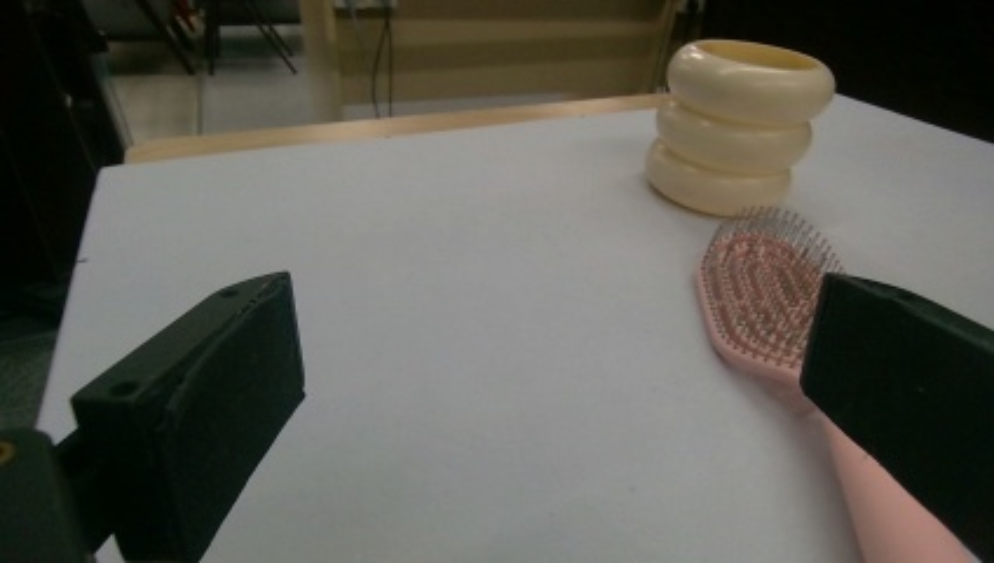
- the cream holder at (753, 87) real width: 98 millimeters
- which farther the brush handle or the cream holder at (753, 87): The cream holder
- the pink hairbrush at (767, 261) depth estimate: 296 millimeters
